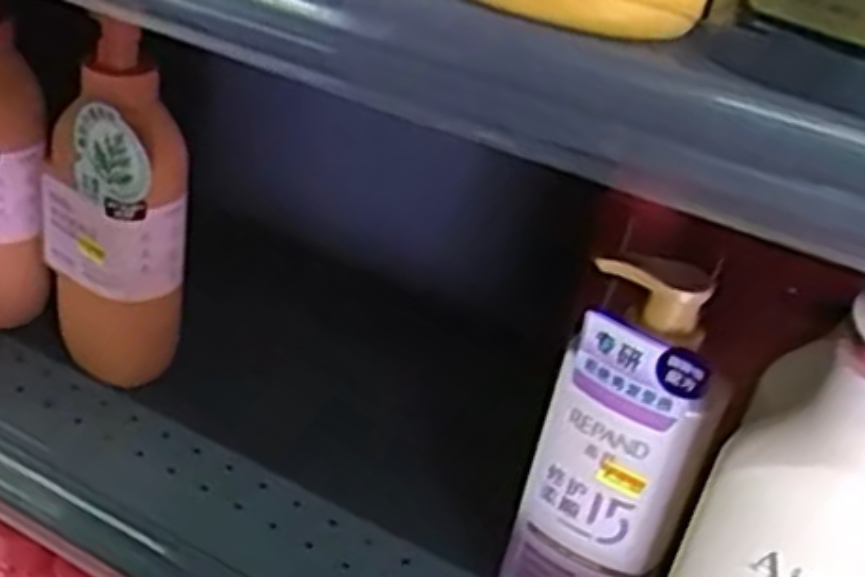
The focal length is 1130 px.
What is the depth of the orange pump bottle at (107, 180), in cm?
70.2
